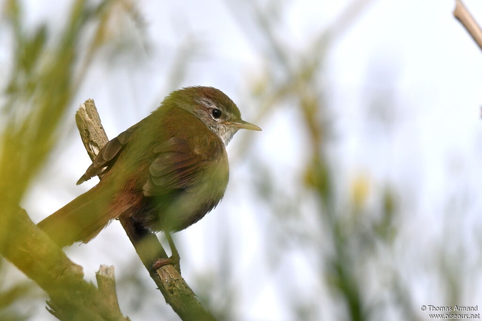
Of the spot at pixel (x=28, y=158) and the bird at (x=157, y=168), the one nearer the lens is the spot at pixel (x=28, y=158).
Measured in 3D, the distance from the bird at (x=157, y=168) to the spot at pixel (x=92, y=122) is 2.2 inches.
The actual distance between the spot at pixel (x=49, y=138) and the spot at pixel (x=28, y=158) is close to 0.3 inches.
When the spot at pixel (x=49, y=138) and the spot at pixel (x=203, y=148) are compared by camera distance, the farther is the spot at pixel (x=203, y=148).
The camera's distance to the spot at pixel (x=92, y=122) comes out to 16.9 inches.
